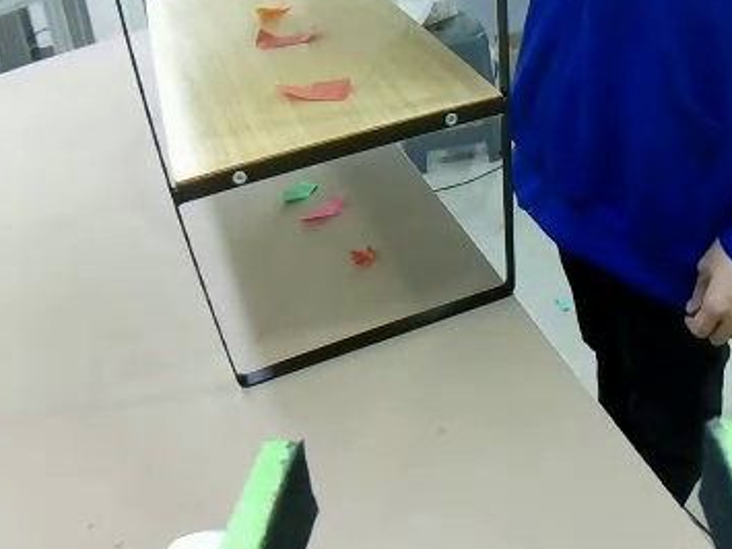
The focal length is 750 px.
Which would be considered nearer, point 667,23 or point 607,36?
point 667,23

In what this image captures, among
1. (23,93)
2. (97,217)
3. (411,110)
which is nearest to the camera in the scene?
(411,110)

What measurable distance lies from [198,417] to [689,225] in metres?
0.422

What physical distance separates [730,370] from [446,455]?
4.202 feet

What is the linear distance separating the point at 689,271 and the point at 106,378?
0.498 m

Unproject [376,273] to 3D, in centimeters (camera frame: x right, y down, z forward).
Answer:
(0.8, -0.1, 58.1)

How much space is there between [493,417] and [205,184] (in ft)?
0.741

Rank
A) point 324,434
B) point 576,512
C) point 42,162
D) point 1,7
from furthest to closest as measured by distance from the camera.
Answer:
point 1,7, point 42,162, point 324,434, point 576,512

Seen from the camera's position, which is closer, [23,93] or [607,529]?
[607,529]

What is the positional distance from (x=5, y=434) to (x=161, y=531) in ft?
0.532

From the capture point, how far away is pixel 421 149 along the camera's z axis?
2.343m

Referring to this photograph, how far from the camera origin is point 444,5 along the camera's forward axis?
223.3 centimetres

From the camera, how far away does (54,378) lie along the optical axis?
1.751 feet

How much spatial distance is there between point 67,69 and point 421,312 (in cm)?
77.1

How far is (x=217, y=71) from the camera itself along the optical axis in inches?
20.54

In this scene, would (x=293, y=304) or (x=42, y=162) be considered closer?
(x=293, y=304)

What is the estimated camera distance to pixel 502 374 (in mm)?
484

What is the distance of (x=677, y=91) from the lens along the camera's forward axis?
0.521 metres

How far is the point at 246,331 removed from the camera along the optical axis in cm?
54.9

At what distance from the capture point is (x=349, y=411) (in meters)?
0.477

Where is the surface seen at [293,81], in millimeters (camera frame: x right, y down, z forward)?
(-51, -129, 488)

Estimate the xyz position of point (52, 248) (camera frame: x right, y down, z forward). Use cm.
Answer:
(-30.1, -2.2, 66.8)

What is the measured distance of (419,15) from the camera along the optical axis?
2.132m
